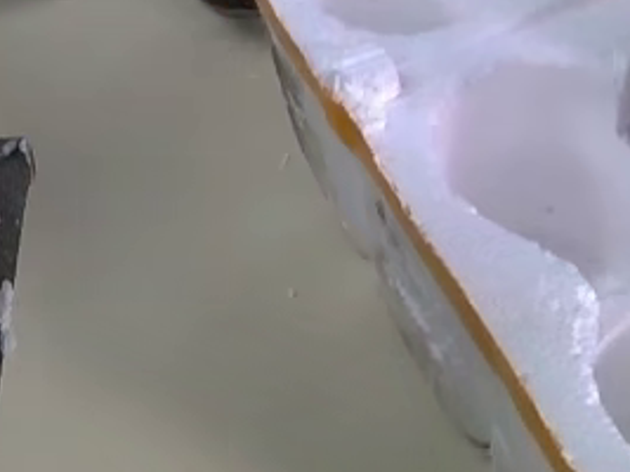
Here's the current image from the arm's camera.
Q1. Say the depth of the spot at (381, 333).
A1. 349mm

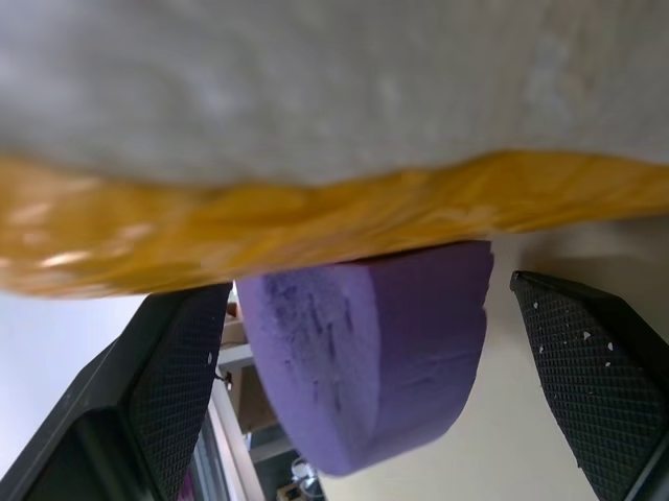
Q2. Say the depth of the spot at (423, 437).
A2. 86mm

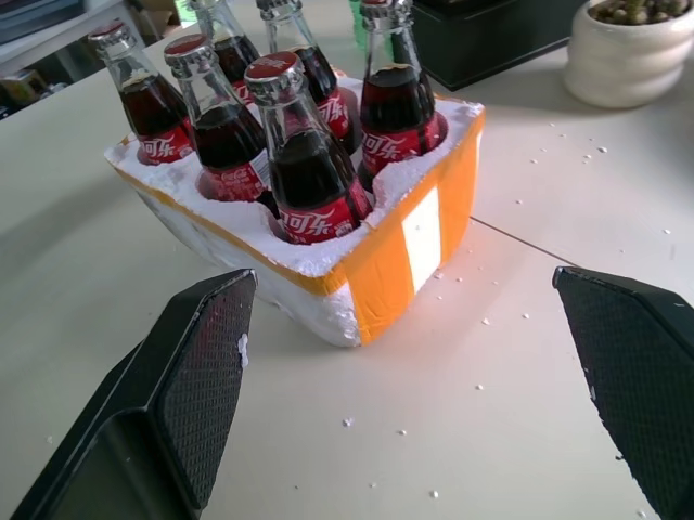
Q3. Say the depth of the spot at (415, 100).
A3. 250mm

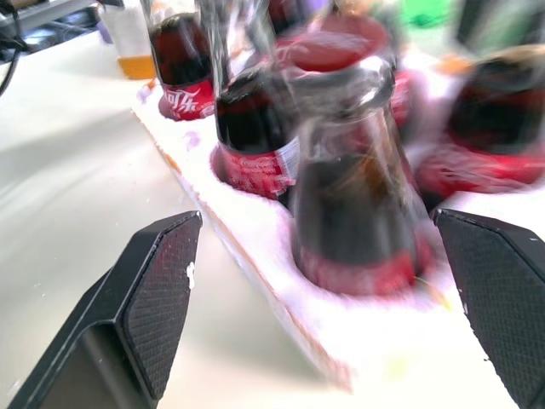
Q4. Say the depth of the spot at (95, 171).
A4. 387mm

